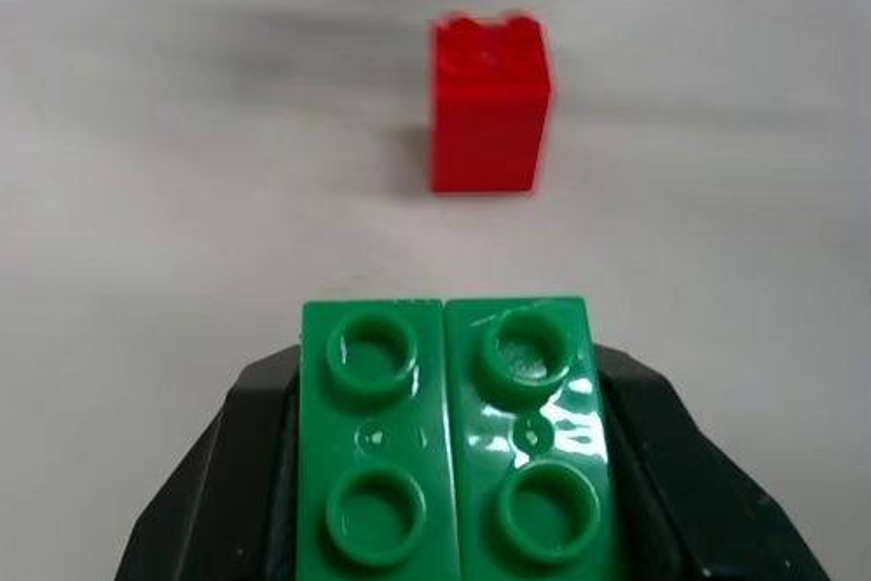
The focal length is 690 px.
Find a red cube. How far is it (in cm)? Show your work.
Location: (493, 72)
Opposite edges: (493, 21), (493, 192)
Size in the image = 192 − 21 = 171 px
Real size ≈ 4.6 cm
Depth = focal length × real size ÷ size in the image = 690 × 4.6 ÷ 171 = 18.6 cm
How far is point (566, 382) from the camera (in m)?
0.076
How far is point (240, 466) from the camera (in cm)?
6.9
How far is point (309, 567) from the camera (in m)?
0.068
